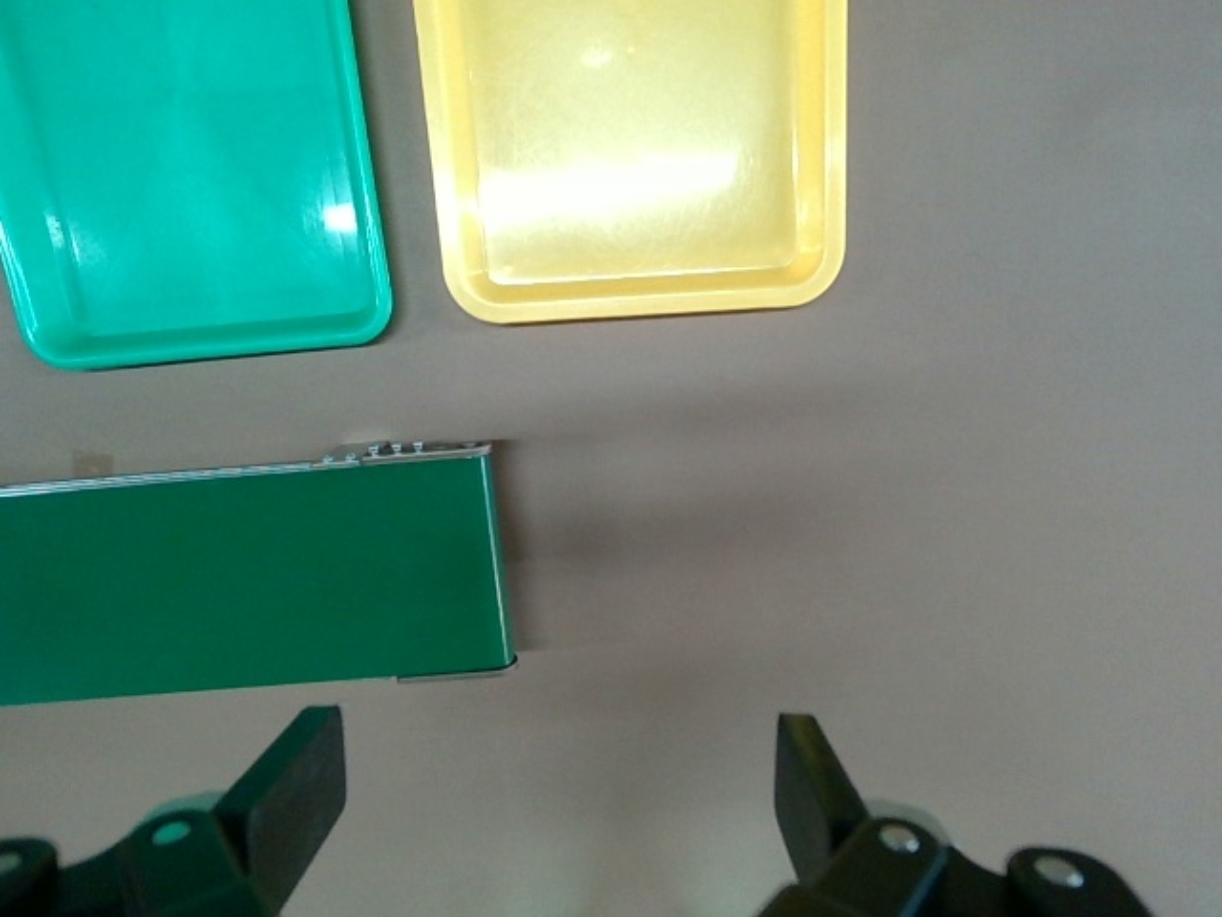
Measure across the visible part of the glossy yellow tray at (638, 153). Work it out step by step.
True size ≈ 26.3 cm
Edges: (434, 161), (842, 161)
Size in the image = 842 - 434 = 408 px
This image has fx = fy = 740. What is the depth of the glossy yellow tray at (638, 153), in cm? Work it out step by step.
Depth = focal length * true size / size in the image = 740 * 26.3 / 408 = 47.7 cm
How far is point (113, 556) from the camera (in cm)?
48.5
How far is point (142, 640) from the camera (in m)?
0.498
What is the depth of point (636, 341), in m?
0.525
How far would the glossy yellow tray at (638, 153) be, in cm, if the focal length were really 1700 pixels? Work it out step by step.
Depth = focal length * true size / size in the image = 1700 * 26.3 / 408 = 109.6 cm
